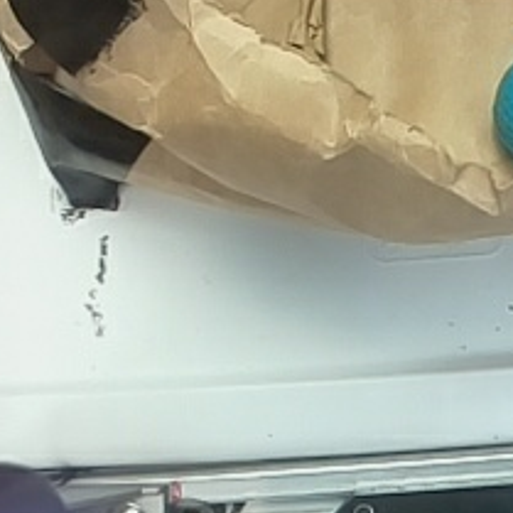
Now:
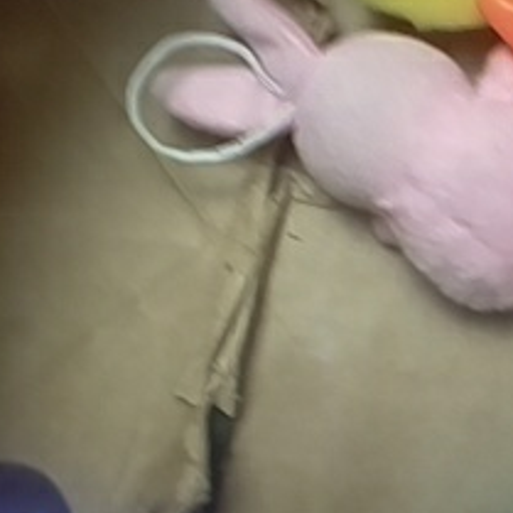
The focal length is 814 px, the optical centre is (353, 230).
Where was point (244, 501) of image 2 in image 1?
hidden
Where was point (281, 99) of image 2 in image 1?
out of view
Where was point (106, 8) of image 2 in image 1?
out of view
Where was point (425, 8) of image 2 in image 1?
out of view
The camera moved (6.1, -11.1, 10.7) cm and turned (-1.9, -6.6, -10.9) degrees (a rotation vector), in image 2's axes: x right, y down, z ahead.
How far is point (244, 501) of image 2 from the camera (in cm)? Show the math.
Same point in image 1: hidden, so can't triangulate
Depth by eye ≈ 18.4 cm
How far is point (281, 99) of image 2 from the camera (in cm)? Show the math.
Same point in image 1: out of view, so can't triangulate
Depth by eye ≈ 16.7 cm
